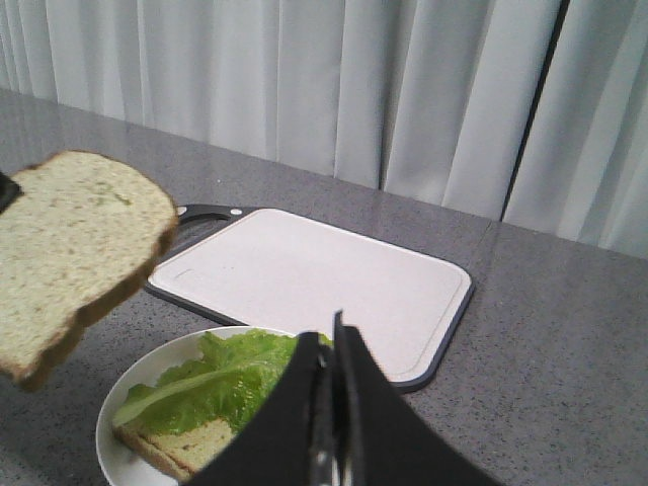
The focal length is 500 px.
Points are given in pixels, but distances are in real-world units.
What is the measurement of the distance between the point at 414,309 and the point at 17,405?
1.151 ft

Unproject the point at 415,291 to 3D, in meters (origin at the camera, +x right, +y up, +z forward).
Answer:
(0.103, -0.065, 0.542)

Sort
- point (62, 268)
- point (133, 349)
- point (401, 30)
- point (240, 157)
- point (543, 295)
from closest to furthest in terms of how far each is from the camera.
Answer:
1. point (62, 268)
2. point (133, 349)
3. point (543, 295)
4. point (401, 30)
5. point (240, 157)

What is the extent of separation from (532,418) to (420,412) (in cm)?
8.9

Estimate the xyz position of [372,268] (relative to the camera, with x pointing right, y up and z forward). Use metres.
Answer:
(0.059, -0.043, 0.577)

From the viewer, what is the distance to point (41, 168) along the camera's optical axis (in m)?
0.322

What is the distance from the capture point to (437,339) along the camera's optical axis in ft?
1.534

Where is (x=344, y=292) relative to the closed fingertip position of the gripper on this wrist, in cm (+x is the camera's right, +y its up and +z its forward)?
(2.2, -3.2, 41.2)

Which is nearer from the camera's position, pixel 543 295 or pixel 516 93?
pixel 543 295

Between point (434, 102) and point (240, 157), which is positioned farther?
point (240, 157)

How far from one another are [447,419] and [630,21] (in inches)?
20.75

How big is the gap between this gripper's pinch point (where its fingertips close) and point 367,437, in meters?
0.045

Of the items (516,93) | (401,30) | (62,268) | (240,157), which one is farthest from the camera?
(240,157)

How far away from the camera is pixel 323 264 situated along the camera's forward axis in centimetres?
57.7

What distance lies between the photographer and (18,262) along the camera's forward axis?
0.271m

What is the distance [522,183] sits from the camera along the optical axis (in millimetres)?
717

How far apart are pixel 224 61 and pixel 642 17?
62.0cm

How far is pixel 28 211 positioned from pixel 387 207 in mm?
543

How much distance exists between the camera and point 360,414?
0.078 meters

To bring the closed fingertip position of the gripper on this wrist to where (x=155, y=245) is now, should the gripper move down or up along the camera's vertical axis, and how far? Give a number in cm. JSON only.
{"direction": "up", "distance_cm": 2.3}

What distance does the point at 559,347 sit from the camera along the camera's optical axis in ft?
1.596

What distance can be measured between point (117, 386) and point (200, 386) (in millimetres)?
66

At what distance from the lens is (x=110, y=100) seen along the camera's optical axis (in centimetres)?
103.5

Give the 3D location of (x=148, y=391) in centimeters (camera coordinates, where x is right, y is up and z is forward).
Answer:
(-11.6, -10.8, 33.8)

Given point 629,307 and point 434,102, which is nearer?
point 629,307

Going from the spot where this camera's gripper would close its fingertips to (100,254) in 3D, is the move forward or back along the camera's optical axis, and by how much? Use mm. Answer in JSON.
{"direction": "forward", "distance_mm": 169}

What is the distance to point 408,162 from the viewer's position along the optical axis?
0.788 meters
